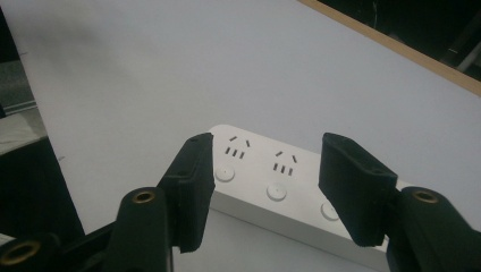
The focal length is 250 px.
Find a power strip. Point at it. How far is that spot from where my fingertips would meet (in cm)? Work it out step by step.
Where the fingertips would meet: pixel (259, 150), depth ≈ 11.2 cm
Power strip: pixel (268, 193), depth ≈ 18.4 cm
Forward = object depth - fingertip depth = 18.4 - 11.2 = 7.2 cm
Right of the fingertips ≈ 1.2 cm
Down from the fingertips ≈ 3.6 cm
Straight-line distance = √(forward² + right² + down²) = √(7.2² + 1.2² + 3.6²) = 8.1 cm
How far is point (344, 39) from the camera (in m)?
0.448
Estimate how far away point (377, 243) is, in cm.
7.5
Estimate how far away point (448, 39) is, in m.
1.437
